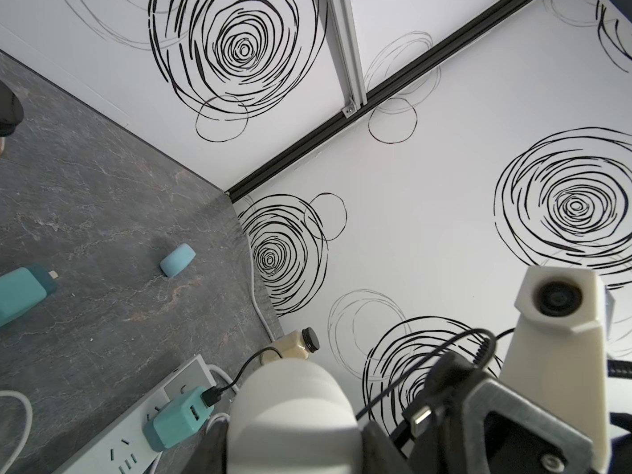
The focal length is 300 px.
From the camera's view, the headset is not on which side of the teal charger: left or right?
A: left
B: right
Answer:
A: left
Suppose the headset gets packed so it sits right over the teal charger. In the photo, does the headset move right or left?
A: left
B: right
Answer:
A: left
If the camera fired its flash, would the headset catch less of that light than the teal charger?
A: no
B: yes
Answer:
A: no
